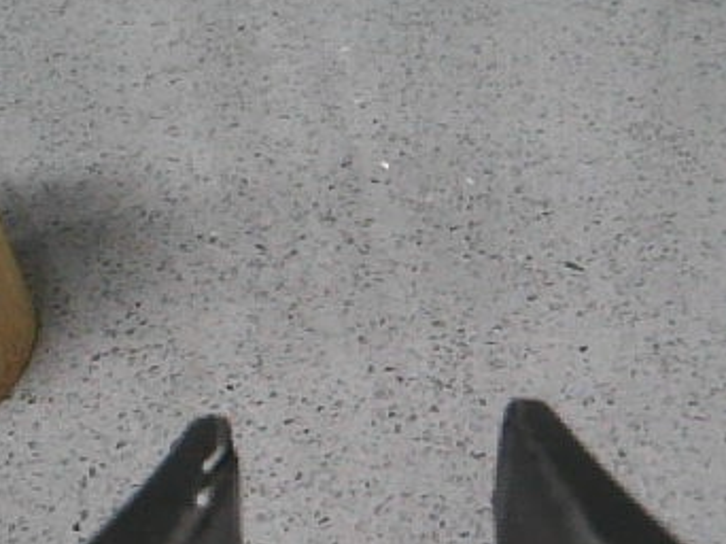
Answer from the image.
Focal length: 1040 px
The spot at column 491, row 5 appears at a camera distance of 44 centimetres.
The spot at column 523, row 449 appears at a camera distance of 10 centimetres.
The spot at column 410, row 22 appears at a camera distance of 44 centimetres.
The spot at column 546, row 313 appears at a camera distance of 33 centimetres.
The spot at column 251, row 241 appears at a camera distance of 36 centimetres.
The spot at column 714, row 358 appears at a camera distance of 31 centimetres.
